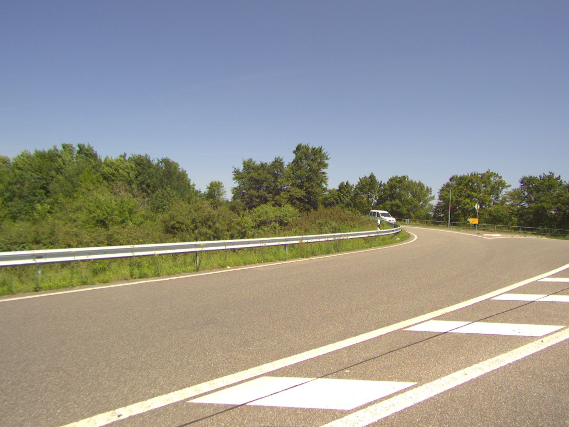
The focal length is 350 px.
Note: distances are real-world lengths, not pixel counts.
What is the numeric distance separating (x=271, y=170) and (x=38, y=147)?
156ft

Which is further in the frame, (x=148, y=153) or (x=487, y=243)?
(x=148, y=153)

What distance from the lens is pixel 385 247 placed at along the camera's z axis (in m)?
15.6

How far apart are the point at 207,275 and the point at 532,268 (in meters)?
8.93

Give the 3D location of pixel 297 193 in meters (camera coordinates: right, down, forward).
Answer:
(1.49, -2.28, 41.62)

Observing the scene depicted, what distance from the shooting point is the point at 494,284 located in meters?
7.67

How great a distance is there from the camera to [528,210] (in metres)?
47.6

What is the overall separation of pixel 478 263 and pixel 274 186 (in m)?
34.5

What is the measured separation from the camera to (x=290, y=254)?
12620 millimetres

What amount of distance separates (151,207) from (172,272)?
36926 mm

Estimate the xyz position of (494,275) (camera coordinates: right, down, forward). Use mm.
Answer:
(5144, 1460, 8741)

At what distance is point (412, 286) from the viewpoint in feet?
24.3

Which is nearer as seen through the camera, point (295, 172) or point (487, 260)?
point (487, 260)

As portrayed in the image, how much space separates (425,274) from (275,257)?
5.02m

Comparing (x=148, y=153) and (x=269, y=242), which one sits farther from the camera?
(x=148, y=153)

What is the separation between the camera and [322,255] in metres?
12.6

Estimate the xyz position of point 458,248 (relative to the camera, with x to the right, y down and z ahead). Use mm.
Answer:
(7356, 1423, 15035)

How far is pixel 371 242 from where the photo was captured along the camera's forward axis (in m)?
17.6

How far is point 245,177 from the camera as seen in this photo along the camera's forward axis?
145ft

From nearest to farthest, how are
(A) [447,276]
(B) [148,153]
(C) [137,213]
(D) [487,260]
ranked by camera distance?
(A) [447,276] → (D) [487,260] → (C) [137,213] → (B) [148,153]

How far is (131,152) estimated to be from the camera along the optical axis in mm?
70458

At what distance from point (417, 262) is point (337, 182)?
68.9 metres

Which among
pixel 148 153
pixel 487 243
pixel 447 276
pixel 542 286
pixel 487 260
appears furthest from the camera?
pixel 148 153
